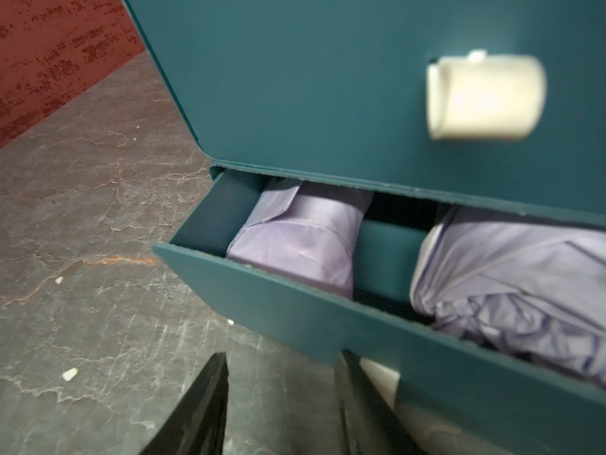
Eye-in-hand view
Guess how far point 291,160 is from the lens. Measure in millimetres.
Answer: Around 100 millimetres.
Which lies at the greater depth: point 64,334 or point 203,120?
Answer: Point 64,334.
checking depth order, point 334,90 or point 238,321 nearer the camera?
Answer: Point 334,90.
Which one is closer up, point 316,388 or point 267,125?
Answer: Point 267,125.
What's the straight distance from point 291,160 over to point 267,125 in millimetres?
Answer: Around 16 millimetres.
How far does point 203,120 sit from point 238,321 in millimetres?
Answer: Around 98 millimetres.
